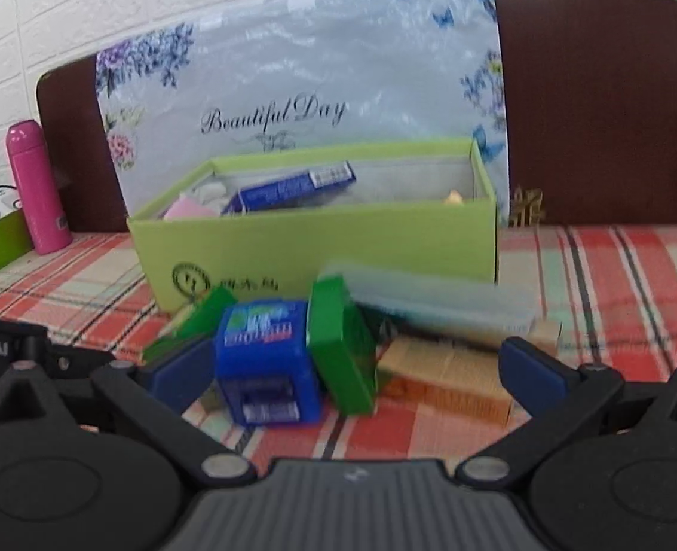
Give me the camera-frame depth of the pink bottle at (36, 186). 523 mm.
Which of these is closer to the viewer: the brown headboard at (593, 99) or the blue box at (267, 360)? The blue box.
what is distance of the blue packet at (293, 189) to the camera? 340 mm.
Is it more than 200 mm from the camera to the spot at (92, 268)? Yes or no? Yes.
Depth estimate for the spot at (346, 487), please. 56 mm.
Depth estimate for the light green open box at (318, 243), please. 302 mm.
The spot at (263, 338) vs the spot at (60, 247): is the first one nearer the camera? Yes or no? Yes.
